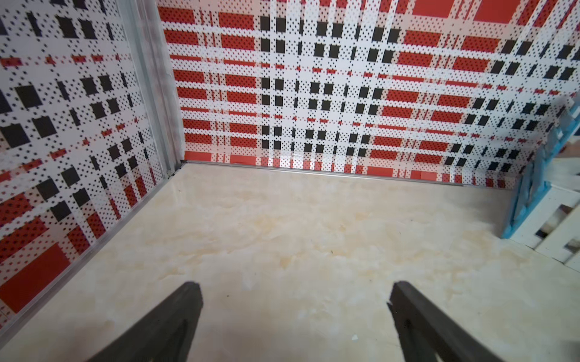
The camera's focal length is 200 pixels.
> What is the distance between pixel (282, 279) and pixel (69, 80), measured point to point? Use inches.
14.9 inches
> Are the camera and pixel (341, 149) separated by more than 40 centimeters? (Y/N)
Y
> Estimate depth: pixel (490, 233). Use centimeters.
35.4 centimeters
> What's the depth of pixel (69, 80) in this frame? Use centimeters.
27.4 centimeters
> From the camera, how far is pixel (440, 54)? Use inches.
16.0 inches
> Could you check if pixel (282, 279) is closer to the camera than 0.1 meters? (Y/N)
N
